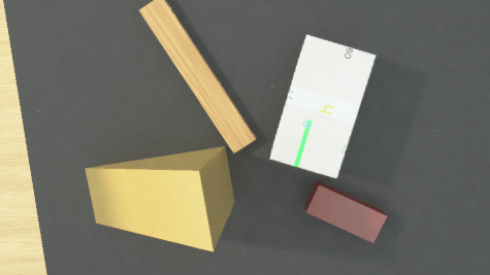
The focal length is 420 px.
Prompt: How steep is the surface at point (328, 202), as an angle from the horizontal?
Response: approximately 0°

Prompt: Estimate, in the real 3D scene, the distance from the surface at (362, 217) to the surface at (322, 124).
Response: approximately 3.7 inches

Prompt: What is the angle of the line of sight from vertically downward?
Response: approximately 8°

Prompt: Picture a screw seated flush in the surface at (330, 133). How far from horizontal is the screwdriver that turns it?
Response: approximately 90°

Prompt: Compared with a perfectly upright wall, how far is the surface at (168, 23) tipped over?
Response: approximately 90°

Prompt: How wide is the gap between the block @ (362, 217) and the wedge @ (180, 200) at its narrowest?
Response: approximately 2.5 inches

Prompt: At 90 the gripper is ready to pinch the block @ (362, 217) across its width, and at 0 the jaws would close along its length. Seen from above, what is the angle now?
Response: approximately 27°

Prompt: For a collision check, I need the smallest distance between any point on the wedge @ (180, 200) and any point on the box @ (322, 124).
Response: approximately 1.6 inches

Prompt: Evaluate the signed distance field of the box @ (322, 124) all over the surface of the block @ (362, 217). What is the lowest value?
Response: approximately 0.5 inches

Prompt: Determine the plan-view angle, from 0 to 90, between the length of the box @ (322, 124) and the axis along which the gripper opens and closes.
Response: approximately 72°

